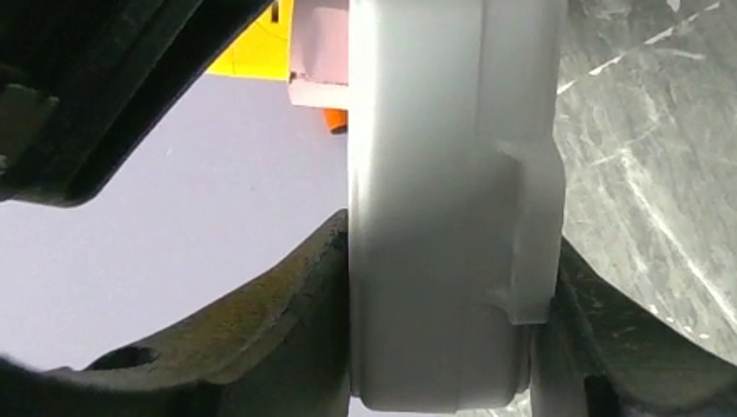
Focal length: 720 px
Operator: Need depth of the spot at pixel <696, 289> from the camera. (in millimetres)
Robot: It's 258mm away.
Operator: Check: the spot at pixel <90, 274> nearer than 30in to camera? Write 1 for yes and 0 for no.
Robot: 1
